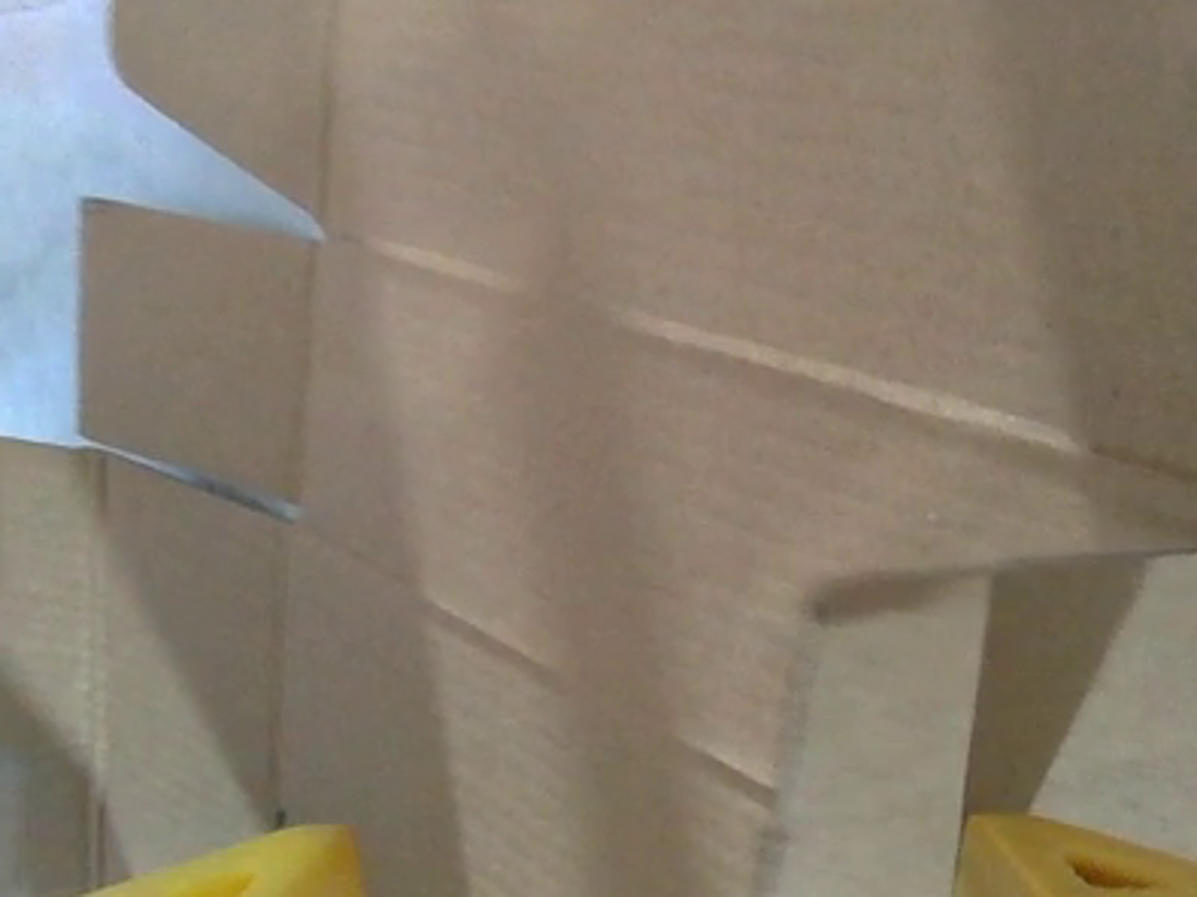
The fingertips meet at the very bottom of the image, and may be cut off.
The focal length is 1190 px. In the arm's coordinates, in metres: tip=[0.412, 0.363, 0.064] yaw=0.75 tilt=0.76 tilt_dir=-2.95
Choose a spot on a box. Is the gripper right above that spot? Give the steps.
Box: pixel (904, 171)
Spot straight below the gripper: (925, 732)
Gap right in the picture: about -0.002 m
Gap up in the picture: about 0.059 m
Picture right, in the arm's axes = (cos(yaw), sin(yaw)) = (cos(0.75), sin(0.75)) = (0.732, 0.682)
Picture up, in the arm's axes = (-sin(yaw), cos(yaw)) = (-0.682, 0.732)
Move = gap right * picture right + gap up * picture up = -0.002 * (0.732, 0.682) + 0.059 * (-0.682, 0.732) = (-0.042, 0.042) m
New position = tip + move = (0.412, 0.363) + (-0.042, 0.042) = (0.370, 0.405) m
Length of the move = sqrt((-0.042)^2 + 0.042^2) = 0.059 m
Lined up (within 0.02 m)? 0.059 >= 0.02, so no
